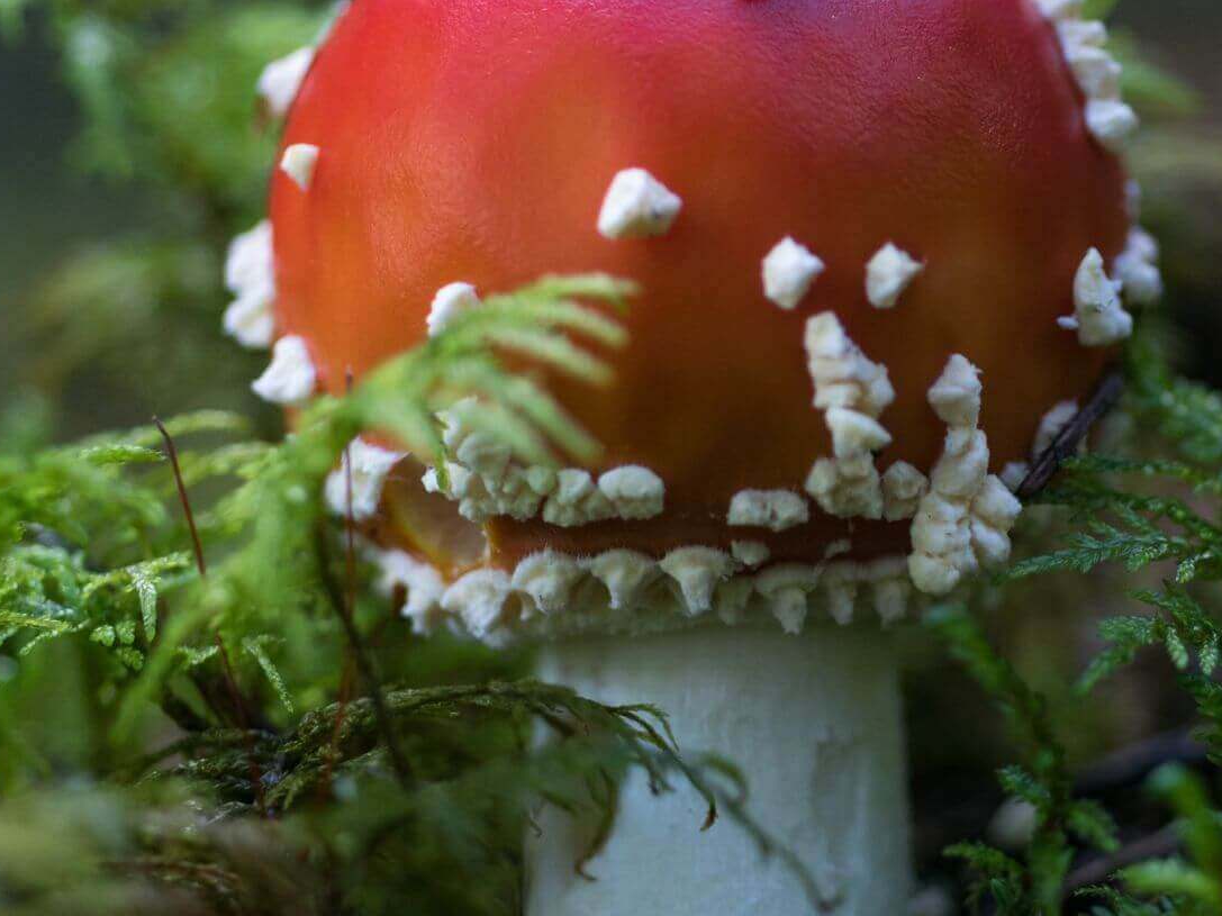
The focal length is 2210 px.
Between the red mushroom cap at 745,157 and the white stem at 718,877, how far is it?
0.05 m
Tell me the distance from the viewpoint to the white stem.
0.16 m
